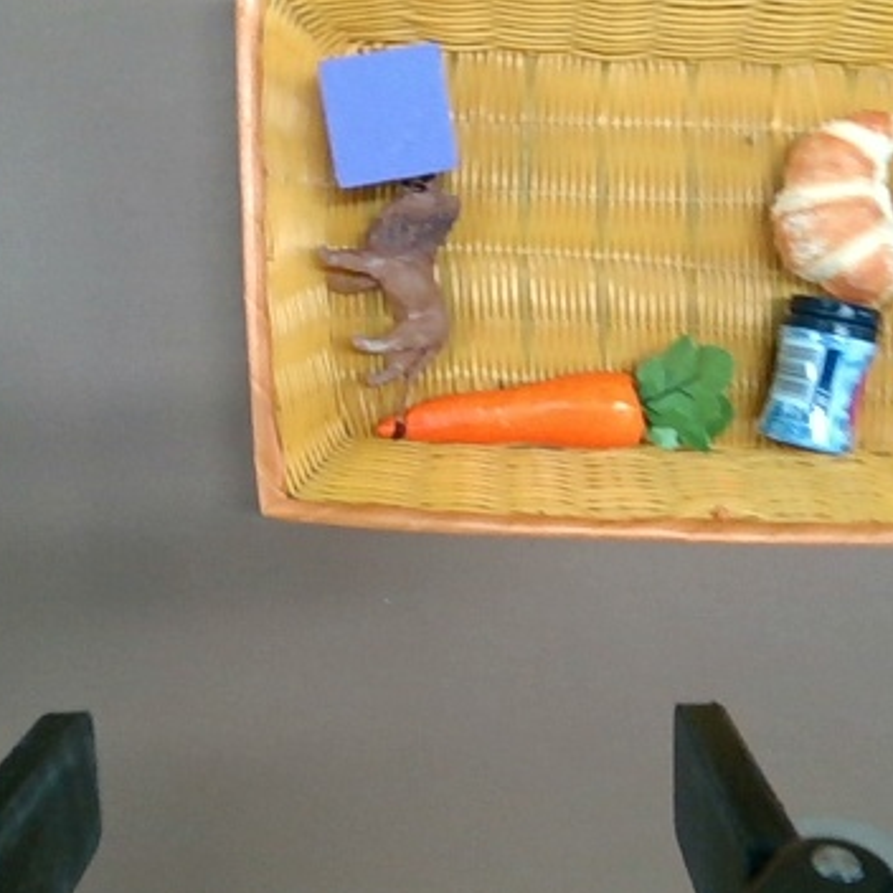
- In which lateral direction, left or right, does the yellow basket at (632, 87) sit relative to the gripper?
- right
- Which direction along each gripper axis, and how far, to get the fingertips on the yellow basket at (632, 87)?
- right by 11.0 cm; up by 16.5 cm; forward by 38.4 cm
